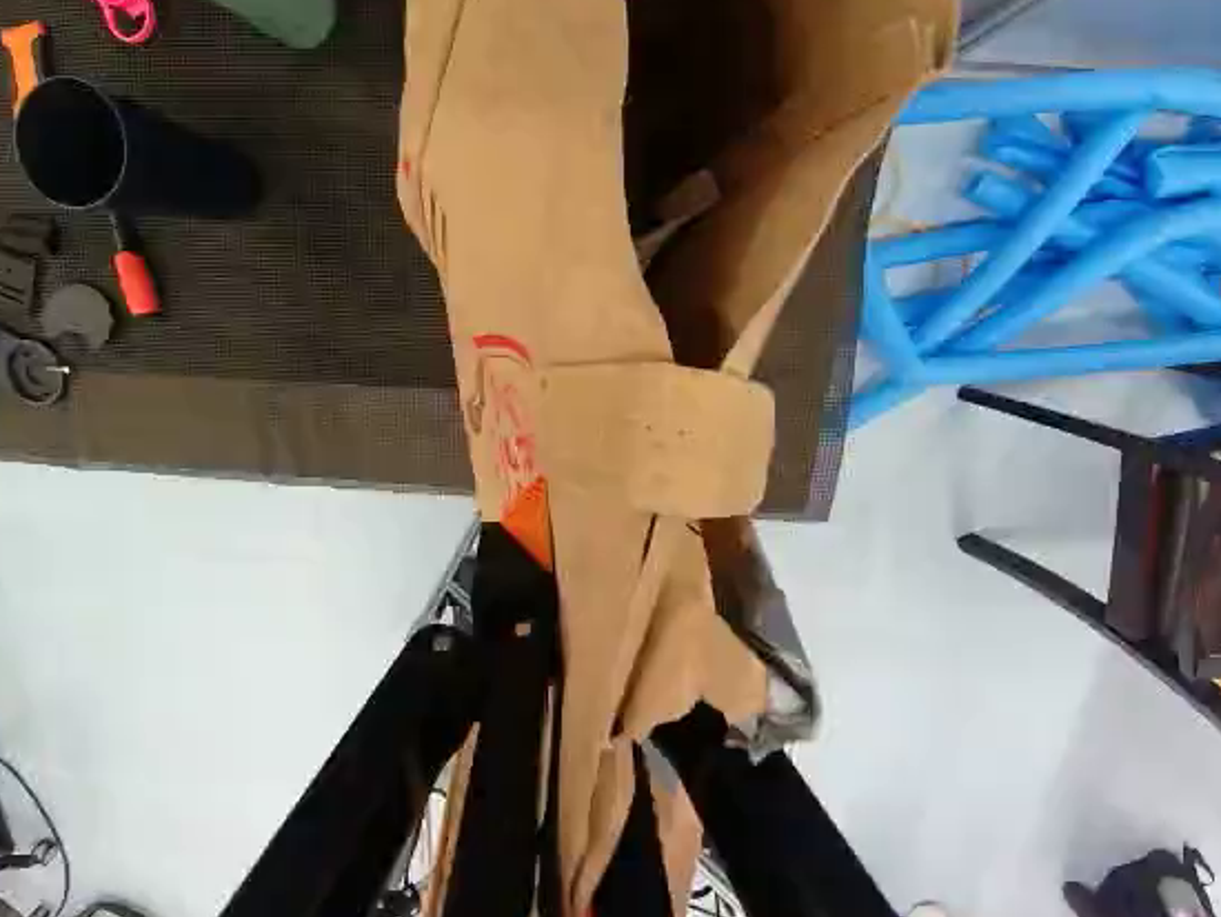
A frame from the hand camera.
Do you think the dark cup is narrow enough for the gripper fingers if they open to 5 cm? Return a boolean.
false
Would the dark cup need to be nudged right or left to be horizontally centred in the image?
right
